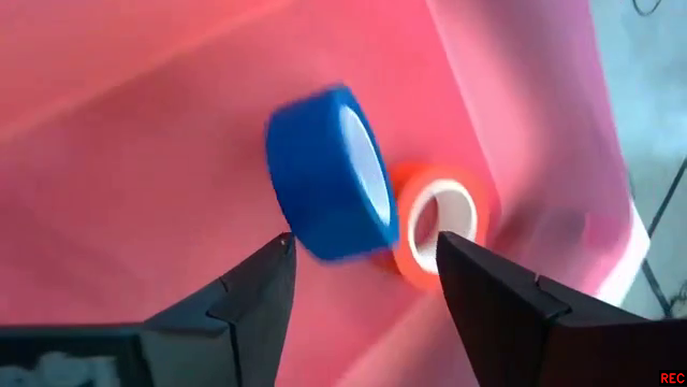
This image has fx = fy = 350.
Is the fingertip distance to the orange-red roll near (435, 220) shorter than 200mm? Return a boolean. true
